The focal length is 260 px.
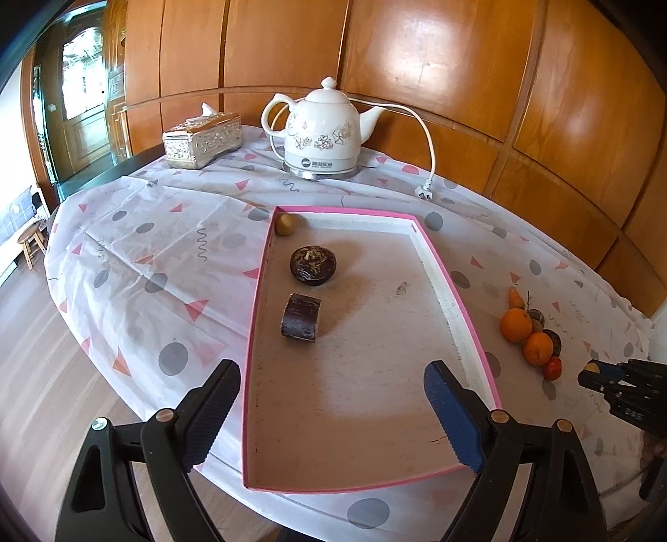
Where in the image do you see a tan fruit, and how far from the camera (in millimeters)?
[288, 224], 296 millimeters

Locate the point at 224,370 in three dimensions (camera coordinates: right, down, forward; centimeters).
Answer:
(-4.4, 3.3, 9.6)

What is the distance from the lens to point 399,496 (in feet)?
0.45

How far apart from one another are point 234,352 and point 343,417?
0.10m

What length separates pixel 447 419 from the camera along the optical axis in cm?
8.1

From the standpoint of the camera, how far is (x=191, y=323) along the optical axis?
0.21 m

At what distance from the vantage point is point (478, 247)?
0.36 meters

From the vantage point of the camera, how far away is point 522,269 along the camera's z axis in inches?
13.96

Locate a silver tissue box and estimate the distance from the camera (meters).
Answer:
(202, 139), 0.429 meters

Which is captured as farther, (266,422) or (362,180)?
(362,180)

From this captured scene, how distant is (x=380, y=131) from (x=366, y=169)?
0.336ft

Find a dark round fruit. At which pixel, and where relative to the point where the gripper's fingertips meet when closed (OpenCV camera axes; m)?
(313, 265), offset (-0.017, -0.059, 0.116)

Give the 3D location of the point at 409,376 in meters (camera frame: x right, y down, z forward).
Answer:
(0.066, 0.072, 0.201)

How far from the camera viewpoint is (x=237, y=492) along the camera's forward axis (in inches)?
5.60

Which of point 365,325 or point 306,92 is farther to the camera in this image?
point 306,92

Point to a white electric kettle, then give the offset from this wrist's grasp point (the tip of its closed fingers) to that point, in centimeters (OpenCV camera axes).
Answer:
(323, 131), offset (-1.4, -30.8, 24.9)

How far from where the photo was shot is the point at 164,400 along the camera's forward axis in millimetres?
173

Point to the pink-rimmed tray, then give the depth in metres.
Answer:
(441,274), 0.261 metres

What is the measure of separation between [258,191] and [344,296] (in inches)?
10.30

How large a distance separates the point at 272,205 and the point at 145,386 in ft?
0.97

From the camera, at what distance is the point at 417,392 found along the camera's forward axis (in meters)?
0.19

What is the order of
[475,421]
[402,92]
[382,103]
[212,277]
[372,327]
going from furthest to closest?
[382,103], [402,92], [212,277], [372,327], [475,421]
